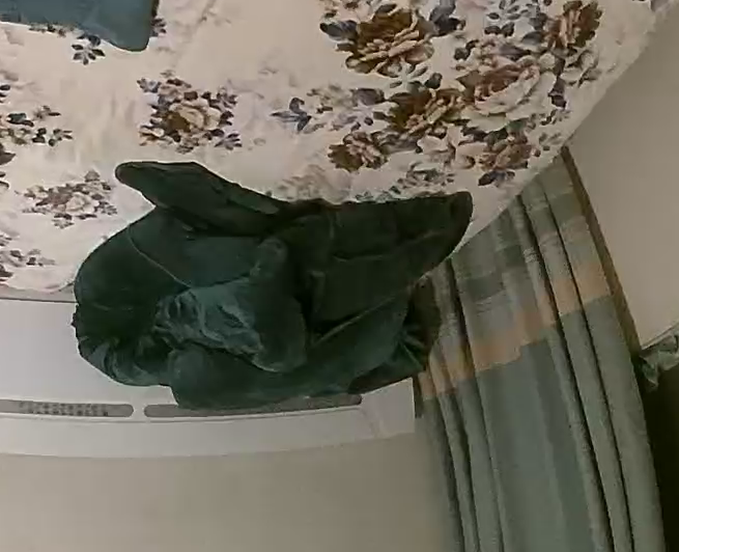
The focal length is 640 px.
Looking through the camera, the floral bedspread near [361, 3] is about 0.9 m away.
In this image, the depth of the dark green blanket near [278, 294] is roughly 1.4 m.
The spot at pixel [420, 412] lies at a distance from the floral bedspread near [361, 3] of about 1.6 m.
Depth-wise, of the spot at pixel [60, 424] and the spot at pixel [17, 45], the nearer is the spot at pixel [17, 45].
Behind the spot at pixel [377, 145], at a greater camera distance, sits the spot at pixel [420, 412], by 0.9 m.
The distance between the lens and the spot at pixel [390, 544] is 2.0 m.
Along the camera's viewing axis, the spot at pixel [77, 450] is 1.7 m out.
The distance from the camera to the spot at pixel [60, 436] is 1.7 m.
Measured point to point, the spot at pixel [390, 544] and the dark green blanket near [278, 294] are 1.1 m apart.
